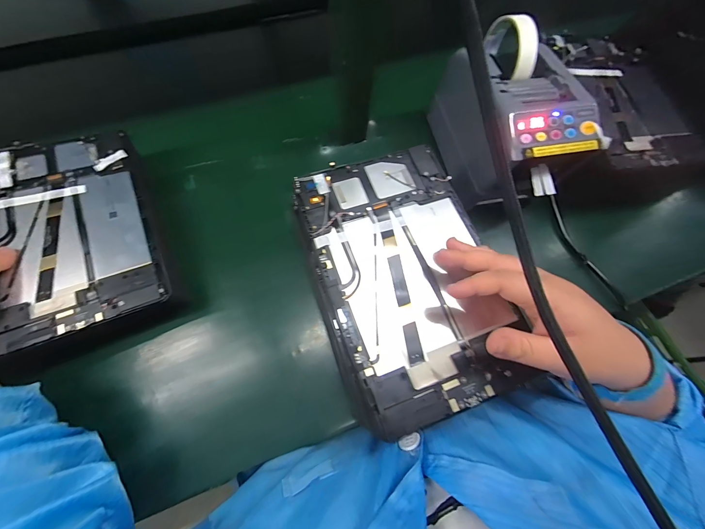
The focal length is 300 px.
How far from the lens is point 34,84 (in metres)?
0.863

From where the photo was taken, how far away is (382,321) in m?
0.244

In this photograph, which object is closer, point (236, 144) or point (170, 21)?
point (170, 21)

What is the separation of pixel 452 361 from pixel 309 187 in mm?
198

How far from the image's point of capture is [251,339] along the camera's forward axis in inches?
14.28

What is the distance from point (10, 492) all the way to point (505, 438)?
0.350 metres

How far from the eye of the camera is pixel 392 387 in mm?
222

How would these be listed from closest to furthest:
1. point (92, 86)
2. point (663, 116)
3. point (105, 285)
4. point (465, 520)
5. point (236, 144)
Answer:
point (465, 520), point (105, 285), point (663, 116), point (92, 86), point (236, 144)

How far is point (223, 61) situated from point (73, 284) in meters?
1.163

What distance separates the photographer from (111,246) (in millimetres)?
313

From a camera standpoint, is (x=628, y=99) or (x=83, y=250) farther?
(x=628, y=99)

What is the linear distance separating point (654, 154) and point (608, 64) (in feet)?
0.525

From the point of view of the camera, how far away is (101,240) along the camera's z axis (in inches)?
12.37

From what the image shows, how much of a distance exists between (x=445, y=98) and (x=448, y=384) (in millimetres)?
364

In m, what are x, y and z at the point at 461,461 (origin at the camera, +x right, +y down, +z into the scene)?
(0.079, 0.142, 0.214)

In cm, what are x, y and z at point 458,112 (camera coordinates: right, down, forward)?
(13.5, -19.4, 37.8)

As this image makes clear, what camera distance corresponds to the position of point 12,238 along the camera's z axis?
0.988 ft

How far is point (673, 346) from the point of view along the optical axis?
875 millimetres

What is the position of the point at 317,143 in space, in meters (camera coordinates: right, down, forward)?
(-0.051, -0.176, 0.434)

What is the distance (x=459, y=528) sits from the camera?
0.609 ft

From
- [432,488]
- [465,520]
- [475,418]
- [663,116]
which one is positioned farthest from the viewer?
[663,116]

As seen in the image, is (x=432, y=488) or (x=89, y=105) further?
(x=89, y=105)
